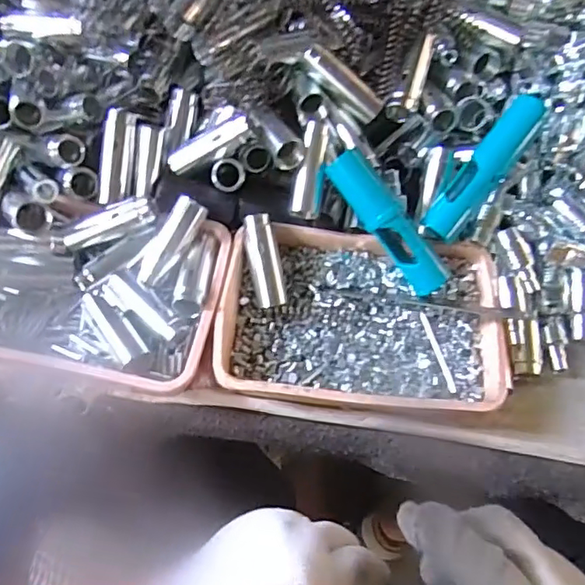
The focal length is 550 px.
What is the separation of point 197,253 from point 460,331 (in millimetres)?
208

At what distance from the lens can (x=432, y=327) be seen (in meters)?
0.415

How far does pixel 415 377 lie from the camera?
39.5cm

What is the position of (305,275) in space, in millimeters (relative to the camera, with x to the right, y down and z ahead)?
(10, -13, 432)

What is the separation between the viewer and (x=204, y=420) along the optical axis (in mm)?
398

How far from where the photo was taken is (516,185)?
45.6 centimetres

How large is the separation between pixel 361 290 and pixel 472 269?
0.298 ft

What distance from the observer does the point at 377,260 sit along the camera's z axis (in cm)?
43.8

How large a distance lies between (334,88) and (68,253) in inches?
9.38

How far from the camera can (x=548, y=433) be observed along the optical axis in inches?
15.79

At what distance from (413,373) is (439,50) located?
0.253 m

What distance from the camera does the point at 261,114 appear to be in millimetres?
420

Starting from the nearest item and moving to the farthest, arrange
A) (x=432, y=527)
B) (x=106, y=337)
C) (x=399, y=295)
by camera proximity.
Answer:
(x=432, y=527) < (x=106, y=337) < (x=399, y=295)

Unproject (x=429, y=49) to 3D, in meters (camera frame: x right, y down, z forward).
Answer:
(0.108, -0.191, 0.430)

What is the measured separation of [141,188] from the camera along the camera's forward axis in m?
0.427

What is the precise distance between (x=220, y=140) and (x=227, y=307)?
0.123 m

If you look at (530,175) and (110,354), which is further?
(530,175)

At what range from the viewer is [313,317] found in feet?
1.372

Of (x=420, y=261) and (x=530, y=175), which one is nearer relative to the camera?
(x=420, y=261)

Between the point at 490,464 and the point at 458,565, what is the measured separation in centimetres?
18.0

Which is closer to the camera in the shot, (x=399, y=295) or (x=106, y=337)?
(x=106, y=337)

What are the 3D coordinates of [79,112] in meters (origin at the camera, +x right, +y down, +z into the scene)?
(-0.162, -0.137, 0.418)

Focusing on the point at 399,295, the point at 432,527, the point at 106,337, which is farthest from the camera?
the point at 399,295
